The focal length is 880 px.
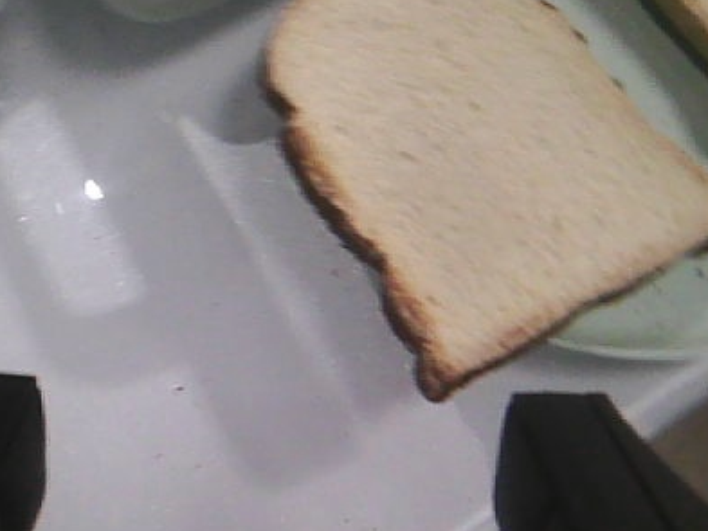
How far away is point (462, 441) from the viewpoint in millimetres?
278

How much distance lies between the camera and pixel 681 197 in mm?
263

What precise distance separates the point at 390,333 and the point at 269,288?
0.144ft

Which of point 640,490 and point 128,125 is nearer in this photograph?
point 640,490

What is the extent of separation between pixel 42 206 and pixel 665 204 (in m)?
0.21

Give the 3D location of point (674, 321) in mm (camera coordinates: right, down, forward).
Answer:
(96, 17, 278)

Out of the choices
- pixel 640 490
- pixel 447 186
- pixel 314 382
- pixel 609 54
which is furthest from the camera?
pixel 609 54

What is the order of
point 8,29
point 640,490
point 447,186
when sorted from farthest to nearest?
1. point 8,29
2. point 447,186
3. point 640,490

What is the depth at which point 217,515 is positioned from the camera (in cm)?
27.8

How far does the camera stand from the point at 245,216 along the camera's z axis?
310 millimetres

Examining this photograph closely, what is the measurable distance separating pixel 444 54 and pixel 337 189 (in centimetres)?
6.0

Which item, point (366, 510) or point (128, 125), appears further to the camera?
point (128, 125)

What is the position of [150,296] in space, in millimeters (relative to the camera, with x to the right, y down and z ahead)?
(-71, 11, 303)

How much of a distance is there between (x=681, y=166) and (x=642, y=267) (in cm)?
3.6

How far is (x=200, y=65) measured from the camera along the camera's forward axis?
33.2 centimetres

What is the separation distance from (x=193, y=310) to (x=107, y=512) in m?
0.07

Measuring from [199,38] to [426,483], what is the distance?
184mm

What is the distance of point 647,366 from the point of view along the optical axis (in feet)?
0.92

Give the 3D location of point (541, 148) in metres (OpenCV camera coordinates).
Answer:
(0.055, -0.035, 0.267)

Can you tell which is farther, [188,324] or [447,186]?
[188,324]

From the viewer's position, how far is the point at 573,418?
106 mm

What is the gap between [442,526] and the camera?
0.27 m

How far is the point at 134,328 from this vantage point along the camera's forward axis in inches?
11.82
